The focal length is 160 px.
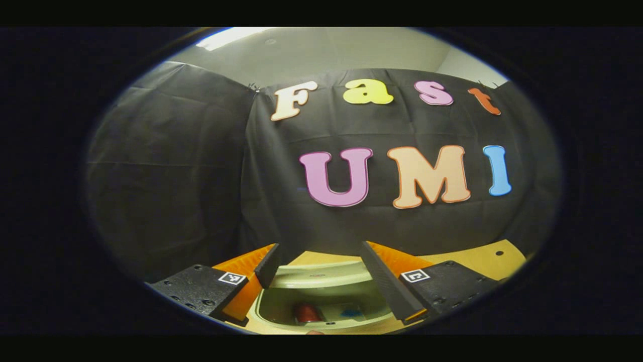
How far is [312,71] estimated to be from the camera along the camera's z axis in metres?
0.802

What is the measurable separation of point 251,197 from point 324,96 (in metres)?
0.689

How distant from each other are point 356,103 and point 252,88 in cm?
72.3

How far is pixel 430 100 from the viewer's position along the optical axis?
49.2 cm

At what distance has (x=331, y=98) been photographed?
25.37 inches

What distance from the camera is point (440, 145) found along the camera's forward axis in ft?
1.548

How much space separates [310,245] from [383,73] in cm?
107.5

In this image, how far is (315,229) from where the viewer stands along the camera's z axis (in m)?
0.721

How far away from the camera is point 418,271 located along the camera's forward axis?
6.9 centimetres

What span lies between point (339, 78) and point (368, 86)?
16.7cm

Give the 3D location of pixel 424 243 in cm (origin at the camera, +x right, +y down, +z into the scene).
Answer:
(43.9, 29.1, 52.4)

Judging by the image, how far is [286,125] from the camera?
2.347 feet

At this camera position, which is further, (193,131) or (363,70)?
(363,70)

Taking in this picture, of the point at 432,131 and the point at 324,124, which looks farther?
the point at 324,124

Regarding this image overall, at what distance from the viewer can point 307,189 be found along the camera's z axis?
70.2cm

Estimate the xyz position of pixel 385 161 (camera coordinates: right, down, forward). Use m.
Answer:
(0.237, -0.090, 0.553)

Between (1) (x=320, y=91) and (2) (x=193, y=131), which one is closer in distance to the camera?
(2) (x=193, y=131)
